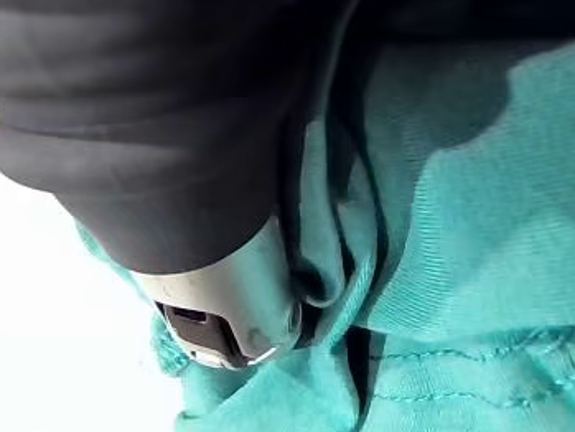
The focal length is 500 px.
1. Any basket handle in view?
no
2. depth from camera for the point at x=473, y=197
about 3.0 inches
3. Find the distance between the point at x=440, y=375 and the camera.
about 3.8 inches
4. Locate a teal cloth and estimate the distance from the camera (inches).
x=537, y=211, 2.9 inches
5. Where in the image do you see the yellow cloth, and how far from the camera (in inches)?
I can't answer that: there isn't a yellow cloth in the photo.
